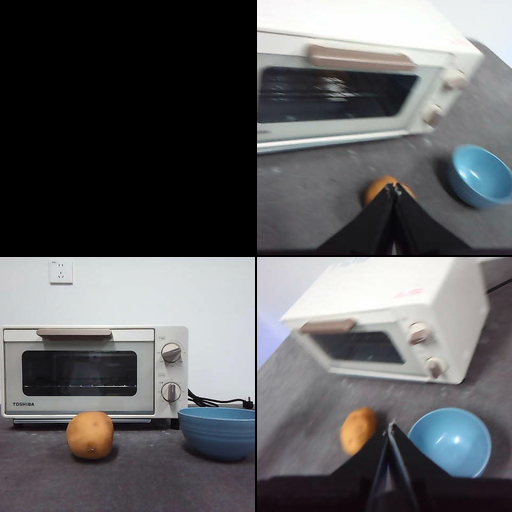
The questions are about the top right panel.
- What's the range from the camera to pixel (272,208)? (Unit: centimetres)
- about 37.6 centimetres
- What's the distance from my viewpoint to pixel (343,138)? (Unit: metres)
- about 0.471 metres
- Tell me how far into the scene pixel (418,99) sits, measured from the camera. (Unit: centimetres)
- about 48.6 centimetres
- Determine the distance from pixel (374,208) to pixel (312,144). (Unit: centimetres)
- about 35.8 centimetres
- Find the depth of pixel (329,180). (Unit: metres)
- about 0.437 metres
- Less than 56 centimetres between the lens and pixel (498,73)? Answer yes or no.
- no
